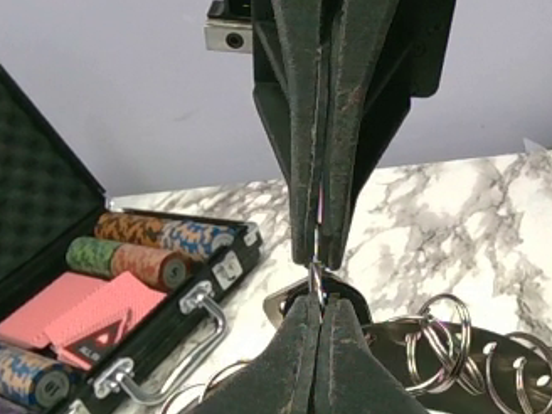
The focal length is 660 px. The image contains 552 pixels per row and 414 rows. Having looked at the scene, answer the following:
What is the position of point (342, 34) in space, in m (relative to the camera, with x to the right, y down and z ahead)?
(0.016, -0.041, 0.159)

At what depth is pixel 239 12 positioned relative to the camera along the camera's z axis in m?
0.217

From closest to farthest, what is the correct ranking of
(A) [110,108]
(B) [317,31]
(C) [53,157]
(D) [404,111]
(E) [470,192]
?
(B) [317,31]
(D) [404,111]
(E) [470,192]
(C) [53,157]
(A) [110,108]

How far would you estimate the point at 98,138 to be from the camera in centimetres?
90.2

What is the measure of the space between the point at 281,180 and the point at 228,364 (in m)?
0.298

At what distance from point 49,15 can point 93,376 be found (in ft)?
1.621

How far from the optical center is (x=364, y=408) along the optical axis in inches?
3.29

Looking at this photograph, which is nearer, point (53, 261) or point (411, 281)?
point (411, 281)

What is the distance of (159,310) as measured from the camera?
0.548 metres

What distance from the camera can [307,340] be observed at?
0.115 metres

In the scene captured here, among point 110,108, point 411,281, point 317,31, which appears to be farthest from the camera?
point 110,108

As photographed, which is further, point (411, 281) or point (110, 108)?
point (110, 108)

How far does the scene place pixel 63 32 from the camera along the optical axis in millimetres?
828

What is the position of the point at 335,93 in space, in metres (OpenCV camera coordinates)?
(0.015, -0.027, 0.159)

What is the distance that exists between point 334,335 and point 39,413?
0.431 m

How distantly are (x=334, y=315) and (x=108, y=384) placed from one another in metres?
0.405

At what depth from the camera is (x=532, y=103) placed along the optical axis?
0.684 metres

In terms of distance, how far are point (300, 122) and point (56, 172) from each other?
0.630 metres

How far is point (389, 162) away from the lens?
76.9 cm

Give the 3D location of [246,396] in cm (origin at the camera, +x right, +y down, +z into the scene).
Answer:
(-0.4, 2.6, 9.0)

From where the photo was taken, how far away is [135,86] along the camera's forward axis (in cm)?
83.7

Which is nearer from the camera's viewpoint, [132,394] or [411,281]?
[132,394]

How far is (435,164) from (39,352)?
425 millimetres
